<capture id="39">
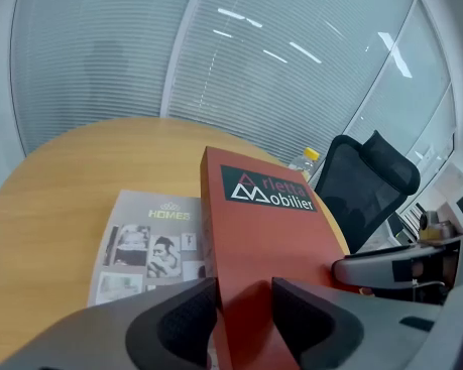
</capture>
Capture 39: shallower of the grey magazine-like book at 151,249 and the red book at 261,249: The red book.
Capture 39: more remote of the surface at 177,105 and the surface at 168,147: The surface at 177,105.
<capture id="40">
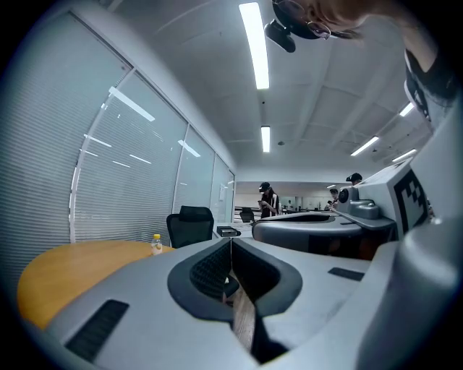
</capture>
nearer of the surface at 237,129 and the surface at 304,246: The surface at 304,246.
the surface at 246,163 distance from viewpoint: 422.2cm.
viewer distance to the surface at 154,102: 92.5cm.
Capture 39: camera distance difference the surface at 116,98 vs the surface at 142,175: 28.0cm.
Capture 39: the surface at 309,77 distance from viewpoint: 68.1cm.
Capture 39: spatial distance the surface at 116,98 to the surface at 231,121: 60.2cm.
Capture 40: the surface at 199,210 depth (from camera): 110.3cm.
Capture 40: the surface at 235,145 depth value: 395.8cm.
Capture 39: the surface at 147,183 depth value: 32.5cm.
